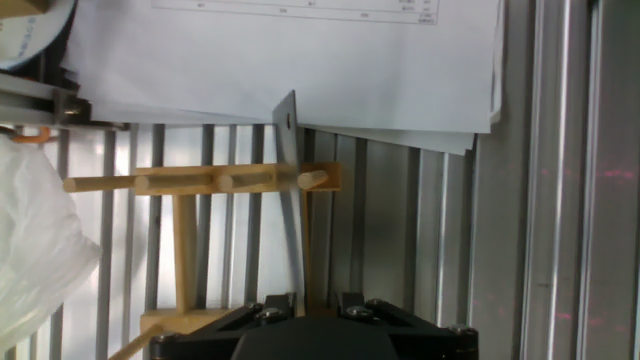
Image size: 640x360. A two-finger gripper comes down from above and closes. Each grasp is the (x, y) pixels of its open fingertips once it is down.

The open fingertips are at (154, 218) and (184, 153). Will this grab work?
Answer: Yes

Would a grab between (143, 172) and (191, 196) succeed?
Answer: Yes

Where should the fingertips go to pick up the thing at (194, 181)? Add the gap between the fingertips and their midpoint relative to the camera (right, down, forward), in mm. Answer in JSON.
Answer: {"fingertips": [[147, 170], [191, 188]], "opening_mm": 30, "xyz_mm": [-95, 2, 280]}

